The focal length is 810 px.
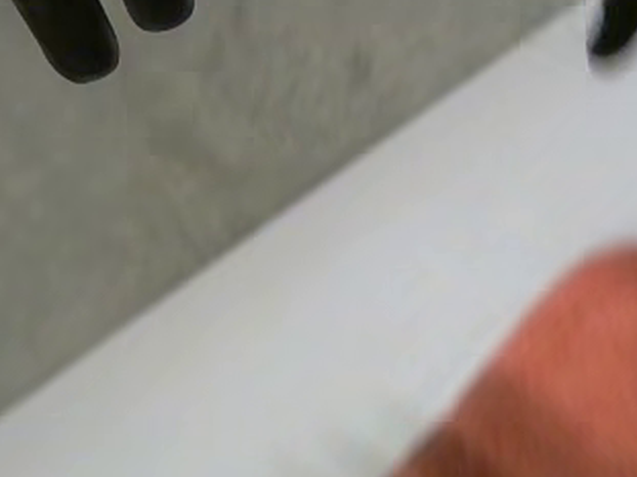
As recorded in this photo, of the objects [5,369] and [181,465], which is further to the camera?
[5,369]

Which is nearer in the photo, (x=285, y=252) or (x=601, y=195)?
(x=601, y=195)

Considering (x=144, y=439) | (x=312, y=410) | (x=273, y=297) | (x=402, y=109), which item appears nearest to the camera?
(x=312, y=410)

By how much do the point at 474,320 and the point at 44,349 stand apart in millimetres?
418

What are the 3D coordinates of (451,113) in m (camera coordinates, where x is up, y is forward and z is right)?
(0.114, 0.725, 0.122)

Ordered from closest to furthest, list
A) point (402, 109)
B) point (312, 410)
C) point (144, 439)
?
point (312, 410)
point (144, 439)
point (402, 109)

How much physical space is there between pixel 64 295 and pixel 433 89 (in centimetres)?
39.0

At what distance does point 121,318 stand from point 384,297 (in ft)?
1.02

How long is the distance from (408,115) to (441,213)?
27.5 cm

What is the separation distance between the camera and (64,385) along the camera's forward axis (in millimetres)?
645

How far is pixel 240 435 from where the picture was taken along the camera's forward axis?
0.42m

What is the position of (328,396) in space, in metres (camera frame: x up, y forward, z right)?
(-0.079, 0.404, 0.006)

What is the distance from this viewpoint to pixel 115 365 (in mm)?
620

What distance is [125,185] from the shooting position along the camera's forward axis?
687 mm

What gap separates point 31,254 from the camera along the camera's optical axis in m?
0.67

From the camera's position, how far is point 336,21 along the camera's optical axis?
0.74 meters

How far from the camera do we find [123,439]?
494mm

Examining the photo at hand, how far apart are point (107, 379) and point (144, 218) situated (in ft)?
0.50

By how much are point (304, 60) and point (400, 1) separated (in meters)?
0.12

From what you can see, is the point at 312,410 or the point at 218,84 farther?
the point at 218,84

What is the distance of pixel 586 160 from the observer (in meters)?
0.48

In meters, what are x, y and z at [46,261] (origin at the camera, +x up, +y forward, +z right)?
(-0.018, 0.670, -0.219)

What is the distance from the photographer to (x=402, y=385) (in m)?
0.38
